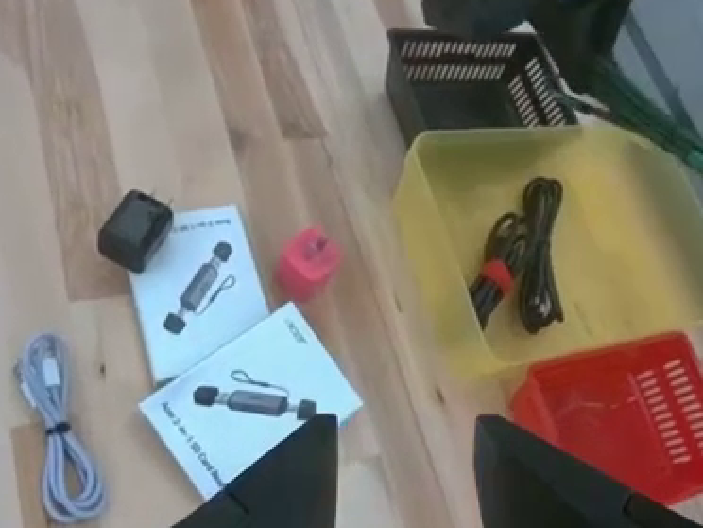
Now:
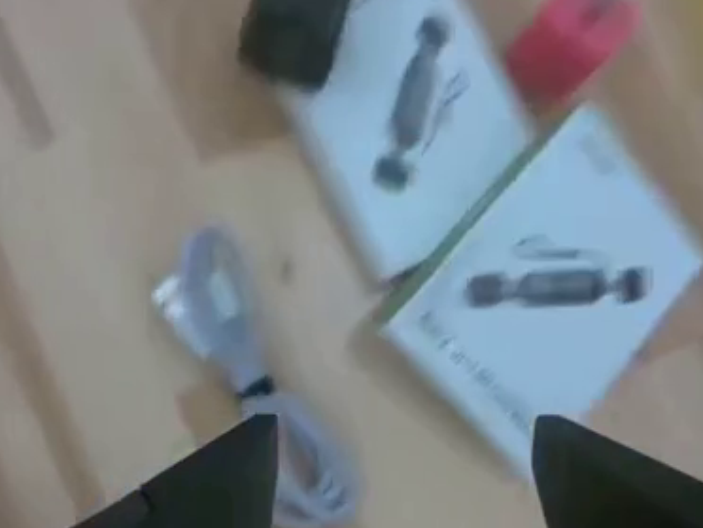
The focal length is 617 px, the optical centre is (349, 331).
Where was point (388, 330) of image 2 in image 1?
[140, 407]
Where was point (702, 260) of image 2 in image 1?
[361, 403]
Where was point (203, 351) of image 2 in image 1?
[33, 401]
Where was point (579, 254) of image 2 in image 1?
[269, 385]
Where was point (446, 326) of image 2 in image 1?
[177, 412]
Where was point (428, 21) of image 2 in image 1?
[219, 246]
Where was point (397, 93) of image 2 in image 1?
[190, 281]
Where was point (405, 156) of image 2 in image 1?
[186, 314]
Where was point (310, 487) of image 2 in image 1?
[76, 495]
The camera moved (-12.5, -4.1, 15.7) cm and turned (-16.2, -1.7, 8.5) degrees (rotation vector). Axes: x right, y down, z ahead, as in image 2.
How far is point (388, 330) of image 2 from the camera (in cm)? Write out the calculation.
Same point in image 1: (140, 407)
Lens distortion: small
Without the rotation = (140, 407) rotated by (16.2, 1.7, -8.5) degrees = (161, 261)
Disparity in x = 161 − 388 = -227 px
Pixels from centre = 161 − 349 = -188 px
Depth = (focal length × move right − pixels from centre × move ahead) ÷ disparity = (617 × (-12.5) − (-188) × 15.7) ÷ (-227) = (-7712.5 − (-2951.6)) ÷ (-227) = -4760.9 ÷ (-227) = 21.0 cm
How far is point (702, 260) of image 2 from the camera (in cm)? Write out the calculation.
Same point in image 1: (361, 403)
Lens distortion: small
Without the rotation = (361, 403) rotated by (16.2, 1.7, -8.5) degrees = (377, 224)
Disparity in x = 377 − 702 = -325 px
Pixels from centre = 377 − 349 = 28 px
Depth = (focal length × move right − pixels from centre × move ahead) ÷ disparity = (617 × (-12.5) − 28 × 15.7) ÷ (-325) = (-7712.5 − 439.6) ÷ (-325) = -8152.1 ÷ (-325) = 25.1 cm
